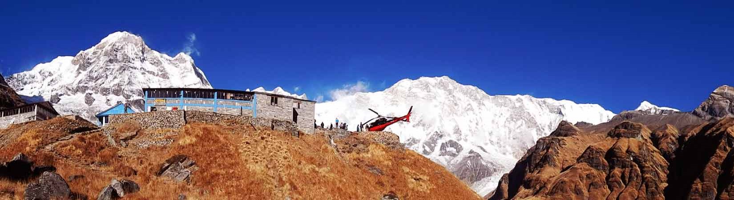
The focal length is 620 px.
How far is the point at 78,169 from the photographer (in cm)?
3991

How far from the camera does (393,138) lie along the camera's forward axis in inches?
2628

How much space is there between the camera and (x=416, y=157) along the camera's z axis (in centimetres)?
6378

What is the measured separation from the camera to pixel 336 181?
4947 centimetres

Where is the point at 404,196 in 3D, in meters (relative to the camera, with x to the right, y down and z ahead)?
(3.17, 8.13, 52.56)

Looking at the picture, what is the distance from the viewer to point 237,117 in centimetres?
5712

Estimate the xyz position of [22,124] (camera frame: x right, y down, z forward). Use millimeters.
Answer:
(-28574, 2045, 51594)

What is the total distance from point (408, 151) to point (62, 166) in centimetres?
3552

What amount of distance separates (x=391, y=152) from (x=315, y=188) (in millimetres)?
17754

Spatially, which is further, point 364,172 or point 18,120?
point 18,120

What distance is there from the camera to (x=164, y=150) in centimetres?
4728

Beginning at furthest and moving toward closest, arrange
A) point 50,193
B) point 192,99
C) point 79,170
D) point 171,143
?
1. point 192,99
2. point 171,143
3. point 79,170
4. point 50,193

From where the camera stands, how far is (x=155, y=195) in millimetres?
37344

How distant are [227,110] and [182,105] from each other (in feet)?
14.1

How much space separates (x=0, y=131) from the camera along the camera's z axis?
5384cm

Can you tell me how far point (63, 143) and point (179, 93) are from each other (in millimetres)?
15776

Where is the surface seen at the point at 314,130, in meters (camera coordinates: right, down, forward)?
(-5.42, 3.20, 64.56)

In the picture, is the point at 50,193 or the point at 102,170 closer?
the point at 50,193

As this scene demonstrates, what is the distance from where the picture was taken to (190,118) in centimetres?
5316

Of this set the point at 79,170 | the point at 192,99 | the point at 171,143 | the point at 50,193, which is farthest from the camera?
the point at 192,99

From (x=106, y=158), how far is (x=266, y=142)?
1334 centimetres

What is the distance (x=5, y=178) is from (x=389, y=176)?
3106 cm

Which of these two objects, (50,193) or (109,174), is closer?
(50,193)
